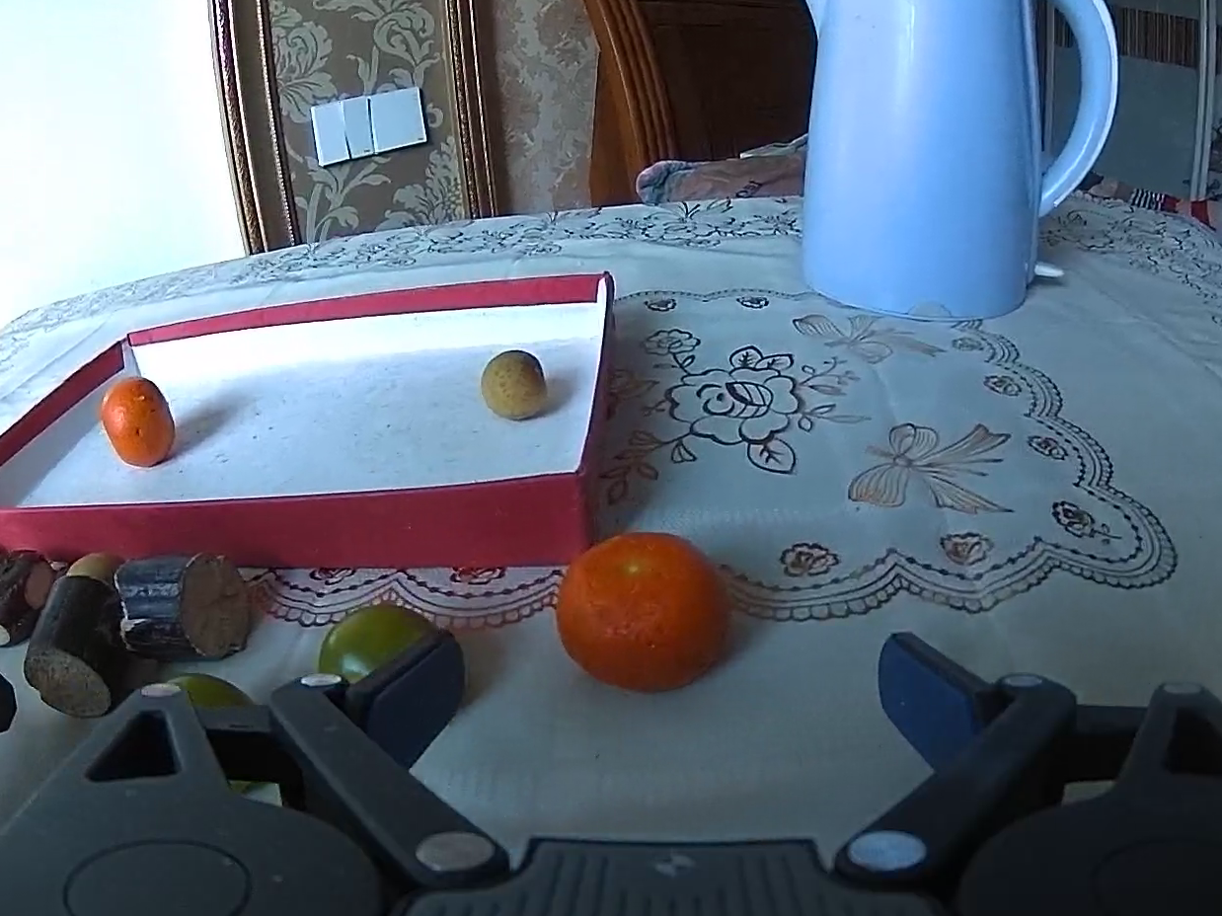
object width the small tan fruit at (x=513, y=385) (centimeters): 3
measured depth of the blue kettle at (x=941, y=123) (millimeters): 354
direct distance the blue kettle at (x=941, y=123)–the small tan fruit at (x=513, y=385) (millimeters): 270
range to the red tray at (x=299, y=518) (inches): 8
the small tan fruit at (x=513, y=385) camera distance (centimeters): 29
